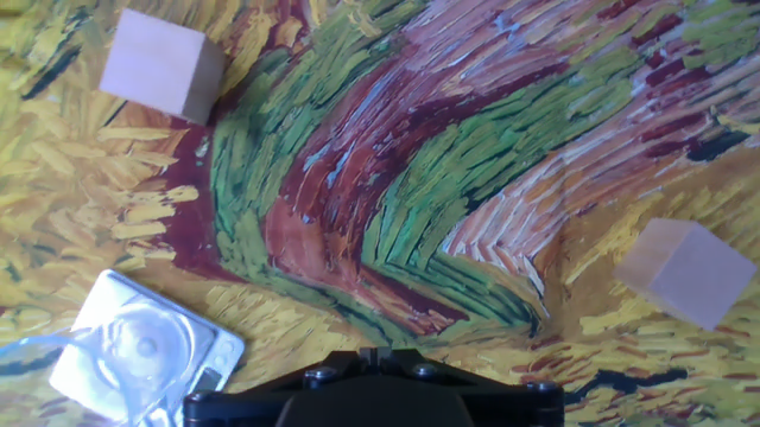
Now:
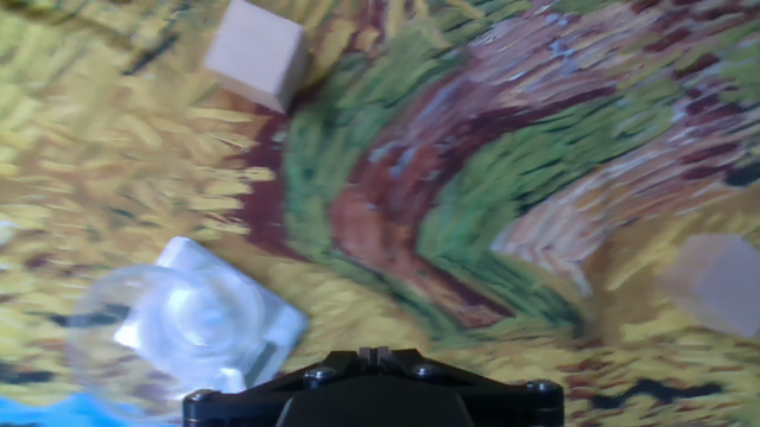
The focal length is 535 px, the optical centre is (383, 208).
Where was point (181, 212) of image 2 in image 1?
[103, 243]
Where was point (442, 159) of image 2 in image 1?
[381, 160]
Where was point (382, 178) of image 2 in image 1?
[318, 186]
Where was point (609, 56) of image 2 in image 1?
[560, 27]
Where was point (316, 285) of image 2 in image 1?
[255, 306]
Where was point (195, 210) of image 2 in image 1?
[119, 239]
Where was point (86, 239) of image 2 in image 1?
[7, 279]
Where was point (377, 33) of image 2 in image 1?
[299, 25]
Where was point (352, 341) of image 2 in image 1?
[297, 360]
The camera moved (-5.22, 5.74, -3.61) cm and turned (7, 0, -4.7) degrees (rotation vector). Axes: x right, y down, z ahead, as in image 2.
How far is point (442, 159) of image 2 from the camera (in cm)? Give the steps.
Match in image 1: (381, 160)
Lens distortion: small
Corrected for the turn = (381, 160) rotated by (-7, 0, 4.7) degrees = (382, 225)
Disparity in y = 225 - 159 = 66 px
Pixels from centre = 225 - 208 = 17 px
Depth = (focal length * move down - pixels from centre * move ahead) / disparity = (535 * 5.74 - 17 * (-3.61)) / 66 = (3070.9 - (-61.37)) / 66 = 3132.27 / 66 = 47.5 cm
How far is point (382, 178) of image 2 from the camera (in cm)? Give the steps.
Match in image 1: (318, 186)
Lens distortion: small
Corrected for the turn = (318, 186) rotated by (-7, 0, 4.7) degrees = (317, 246)
Disparity in y = 246 - 178 = 68 px
Pixels from centre = 246 - 208 = 38 px
Depth = (focal length * move down - pixels from centre * move ahead) / disparity = (535 * 5.74 - 38 * (-3.61)) / 68 = (3070.9 - (-137.18)) / 68 = 3208.08 / 68 = 47.2 cm
